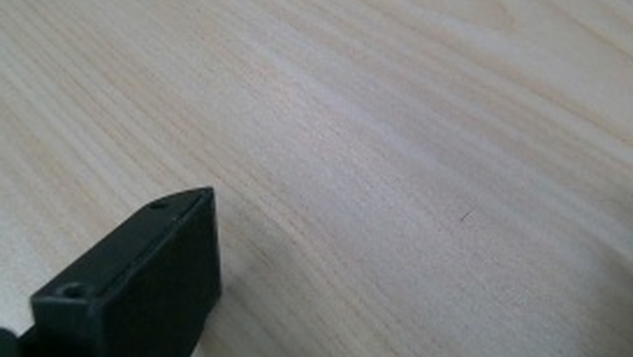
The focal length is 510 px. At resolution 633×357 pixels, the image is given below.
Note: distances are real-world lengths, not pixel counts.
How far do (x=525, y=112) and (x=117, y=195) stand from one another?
0.097 metres

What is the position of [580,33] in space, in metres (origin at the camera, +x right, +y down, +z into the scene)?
(0.071, -0.039, 0.127)

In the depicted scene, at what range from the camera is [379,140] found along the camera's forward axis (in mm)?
118

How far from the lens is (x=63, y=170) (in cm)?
12.4

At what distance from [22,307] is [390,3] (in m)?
0.113

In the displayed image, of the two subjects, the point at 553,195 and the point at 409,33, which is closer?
the point at 553,195

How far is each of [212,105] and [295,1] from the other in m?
0.040

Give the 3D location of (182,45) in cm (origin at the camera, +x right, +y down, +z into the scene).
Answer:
(-3.5, -3.6, 13.9)

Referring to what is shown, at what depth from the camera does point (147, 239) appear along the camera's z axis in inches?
2.54

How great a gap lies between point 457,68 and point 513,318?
64mm

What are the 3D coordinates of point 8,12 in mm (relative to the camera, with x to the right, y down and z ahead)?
(-85, -47, 152)

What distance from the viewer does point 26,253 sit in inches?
4.52

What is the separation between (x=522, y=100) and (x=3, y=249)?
122 millimetres

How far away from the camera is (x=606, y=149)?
11.0 centimetres

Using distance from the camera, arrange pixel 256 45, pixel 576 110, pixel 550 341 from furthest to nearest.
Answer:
pixel 256 45, pixel 576 110, pixel 550 341

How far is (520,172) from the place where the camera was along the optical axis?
0.359ft

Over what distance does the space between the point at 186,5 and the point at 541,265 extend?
116mm

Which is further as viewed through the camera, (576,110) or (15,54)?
(15,54)

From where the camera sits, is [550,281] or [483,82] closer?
[550,281]

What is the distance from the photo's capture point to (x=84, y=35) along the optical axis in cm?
14.4

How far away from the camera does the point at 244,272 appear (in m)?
0.107

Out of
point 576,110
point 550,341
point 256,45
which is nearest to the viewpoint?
point 550,341

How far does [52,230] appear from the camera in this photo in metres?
0.117
